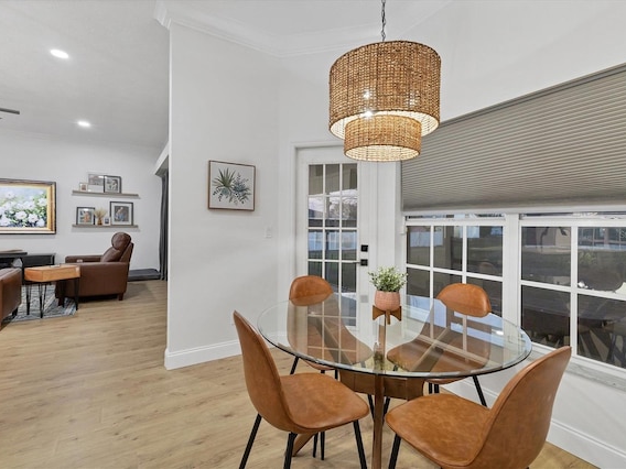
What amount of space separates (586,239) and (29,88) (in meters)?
6.09

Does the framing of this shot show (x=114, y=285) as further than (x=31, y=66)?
Yes

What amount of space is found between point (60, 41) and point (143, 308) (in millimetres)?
3314

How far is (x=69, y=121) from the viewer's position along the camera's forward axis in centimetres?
539

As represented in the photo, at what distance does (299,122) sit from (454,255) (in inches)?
74.6

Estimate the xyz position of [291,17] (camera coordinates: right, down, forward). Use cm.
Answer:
(-19, -187, 269)

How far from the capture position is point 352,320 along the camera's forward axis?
1.77 meters

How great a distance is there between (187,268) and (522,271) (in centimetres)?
252

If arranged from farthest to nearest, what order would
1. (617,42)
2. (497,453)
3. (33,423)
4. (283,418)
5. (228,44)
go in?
(228,44) → (33,423) → (617,42) → (283,418) → (497,453)

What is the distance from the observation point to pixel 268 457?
1.62 m

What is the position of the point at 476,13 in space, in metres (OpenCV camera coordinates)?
(1.11, -1.50, 2.16)

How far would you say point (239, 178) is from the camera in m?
2.92

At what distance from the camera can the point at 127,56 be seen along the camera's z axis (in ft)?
10.8

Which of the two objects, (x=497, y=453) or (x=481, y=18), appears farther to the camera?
(x=481, y=18)

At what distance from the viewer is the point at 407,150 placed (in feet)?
5.94

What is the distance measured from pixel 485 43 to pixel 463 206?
1081mm

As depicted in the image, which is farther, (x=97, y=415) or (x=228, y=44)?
(x=228, y=44)

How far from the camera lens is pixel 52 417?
6.20ft

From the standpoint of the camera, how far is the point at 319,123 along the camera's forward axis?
3.06 meters

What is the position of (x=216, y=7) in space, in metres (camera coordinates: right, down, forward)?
(-0.80, -1.88, 2.57)

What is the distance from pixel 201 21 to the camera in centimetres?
266

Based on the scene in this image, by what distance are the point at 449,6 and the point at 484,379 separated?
8.78ft

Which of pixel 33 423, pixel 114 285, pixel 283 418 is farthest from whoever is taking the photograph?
pixel 114 285
